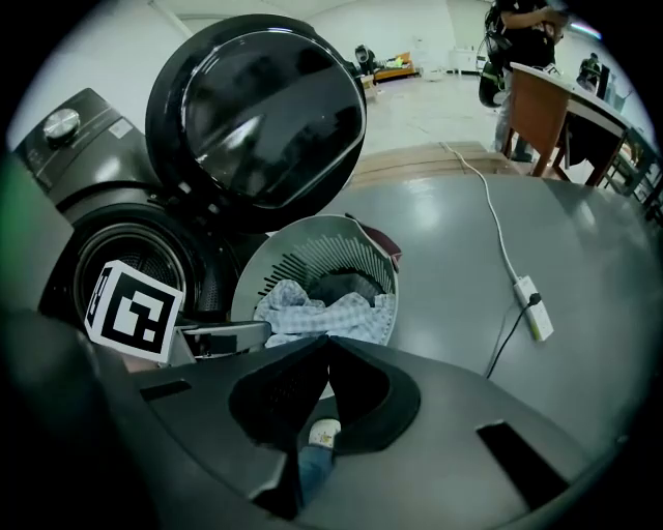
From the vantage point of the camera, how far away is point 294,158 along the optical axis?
257 mm

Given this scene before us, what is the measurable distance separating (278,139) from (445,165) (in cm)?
92.9

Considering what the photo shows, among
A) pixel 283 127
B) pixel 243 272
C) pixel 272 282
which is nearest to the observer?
pixel 283 127

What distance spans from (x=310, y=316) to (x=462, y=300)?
1.363 ft

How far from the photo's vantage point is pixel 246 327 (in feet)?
0.517

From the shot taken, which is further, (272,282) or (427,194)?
(427,194)

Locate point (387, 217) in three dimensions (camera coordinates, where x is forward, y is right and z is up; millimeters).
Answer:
(570, 219, 169)

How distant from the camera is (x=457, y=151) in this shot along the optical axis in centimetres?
72.7

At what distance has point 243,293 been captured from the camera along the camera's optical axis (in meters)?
0.340

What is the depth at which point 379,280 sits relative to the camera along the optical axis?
16.04 inches

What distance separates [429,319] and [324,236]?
36.2cm

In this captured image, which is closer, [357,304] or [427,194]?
[357,304]

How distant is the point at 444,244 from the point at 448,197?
220 millimetres

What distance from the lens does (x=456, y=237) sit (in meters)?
0.430

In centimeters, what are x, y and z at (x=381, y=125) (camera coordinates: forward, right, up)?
(148.5, 61.1, 164.2)

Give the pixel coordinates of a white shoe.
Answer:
[324,435]

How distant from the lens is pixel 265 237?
456mm

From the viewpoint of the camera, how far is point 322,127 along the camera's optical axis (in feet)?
0.849
